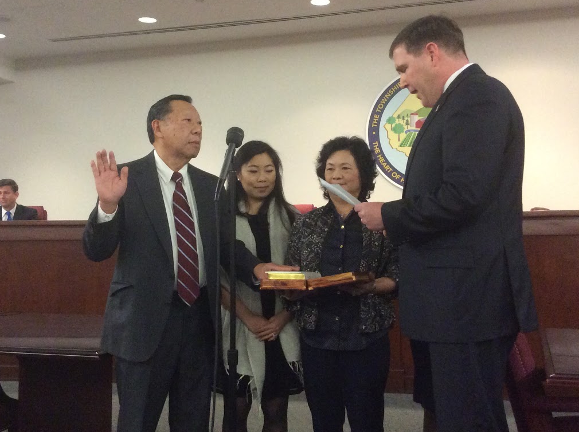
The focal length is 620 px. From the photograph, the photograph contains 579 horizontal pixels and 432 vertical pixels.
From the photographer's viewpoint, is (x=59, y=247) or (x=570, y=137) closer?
(x=59, y=247)

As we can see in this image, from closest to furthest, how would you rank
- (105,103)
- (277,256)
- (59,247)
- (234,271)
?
(234,271), (277,256), (59,247), (105,103)

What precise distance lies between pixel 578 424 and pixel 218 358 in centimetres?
117

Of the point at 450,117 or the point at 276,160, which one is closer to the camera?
the point at 450,117

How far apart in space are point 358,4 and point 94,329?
481 centimetres

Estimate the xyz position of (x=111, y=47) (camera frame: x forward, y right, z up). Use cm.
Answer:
(781, -223, 211)

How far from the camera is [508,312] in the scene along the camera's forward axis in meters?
1.62

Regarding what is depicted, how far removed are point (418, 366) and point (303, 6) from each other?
5.00 meters

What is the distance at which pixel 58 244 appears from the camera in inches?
165

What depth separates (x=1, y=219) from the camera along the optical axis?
695 centimetres

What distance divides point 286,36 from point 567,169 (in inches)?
136

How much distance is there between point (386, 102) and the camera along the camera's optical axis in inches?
274

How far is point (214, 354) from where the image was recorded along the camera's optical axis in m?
2.14

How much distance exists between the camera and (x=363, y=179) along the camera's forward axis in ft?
8.02

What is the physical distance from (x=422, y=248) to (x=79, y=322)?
63.7 inches

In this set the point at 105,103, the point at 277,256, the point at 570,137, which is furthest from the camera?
the point at 105,103

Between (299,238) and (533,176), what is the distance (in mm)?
4918

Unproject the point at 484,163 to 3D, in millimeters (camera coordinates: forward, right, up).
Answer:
(1598, 499, 134)

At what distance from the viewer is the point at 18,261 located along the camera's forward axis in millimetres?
4226

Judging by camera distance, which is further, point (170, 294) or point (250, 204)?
point (250, 204)

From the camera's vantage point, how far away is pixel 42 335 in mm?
2319

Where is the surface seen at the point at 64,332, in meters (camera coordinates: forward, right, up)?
(2.39, -0.86, -0.45)

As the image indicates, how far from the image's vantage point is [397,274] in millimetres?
2210
